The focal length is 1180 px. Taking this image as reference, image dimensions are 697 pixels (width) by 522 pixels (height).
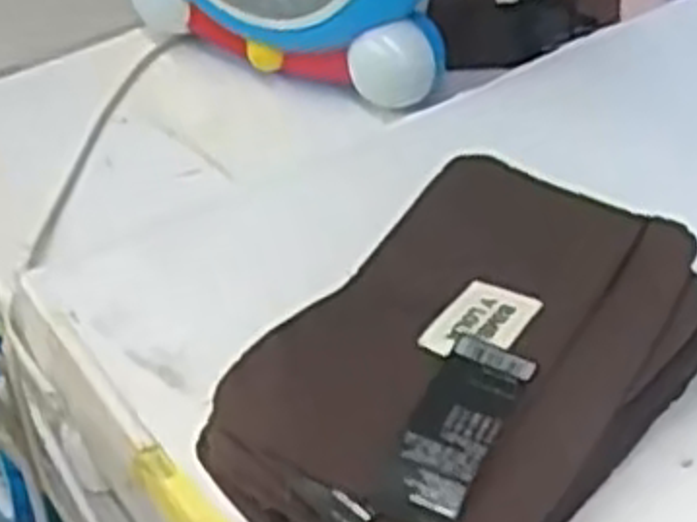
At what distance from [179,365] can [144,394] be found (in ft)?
0.066

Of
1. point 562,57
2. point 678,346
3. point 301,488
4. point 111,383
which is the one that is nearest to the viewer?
point 301,488

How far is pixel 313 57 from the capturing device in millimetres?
745

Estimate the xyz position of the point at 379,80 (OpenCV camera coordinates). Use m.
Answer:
(0.020, -0.109, 0.737)

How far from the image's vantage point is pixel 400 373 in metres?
0.482

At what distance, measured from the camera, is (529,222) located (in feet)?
1.763

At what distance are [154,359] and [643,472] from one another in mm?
225

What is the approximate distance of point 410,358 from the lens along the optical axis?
0.487 m

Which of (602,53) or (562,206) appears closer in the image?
(562,206)

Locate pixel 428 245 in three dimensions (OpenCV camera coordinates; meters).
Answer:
(0.036, -0.007, 0.533)

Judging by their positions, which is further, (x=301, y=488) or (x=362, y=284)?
(x=362, y=284)

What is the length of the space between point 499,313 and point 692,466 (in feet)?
0.340

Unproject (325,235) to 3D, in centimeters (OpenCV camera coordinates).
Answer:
(-1.1, -1.1, 56.0)

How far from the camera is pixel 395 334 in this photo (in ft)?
1.639

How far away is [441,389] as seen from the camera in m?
0.472

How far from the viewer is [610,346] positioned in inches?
19.20

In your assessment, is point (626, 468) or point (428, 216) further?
point (428, 216)

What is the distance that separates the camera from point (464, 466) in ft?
1.463

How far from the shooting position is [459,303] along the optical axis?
19.70 inches

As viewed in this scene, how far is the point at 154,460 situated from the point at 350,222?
146mm

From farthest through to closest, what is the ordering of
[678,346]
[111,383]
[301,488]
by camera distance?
[111,383], [678,346], [301,488]

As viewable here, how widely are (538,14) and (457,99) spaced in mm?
157

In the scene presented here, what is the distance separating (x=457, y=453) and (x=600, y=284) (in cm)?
11.5
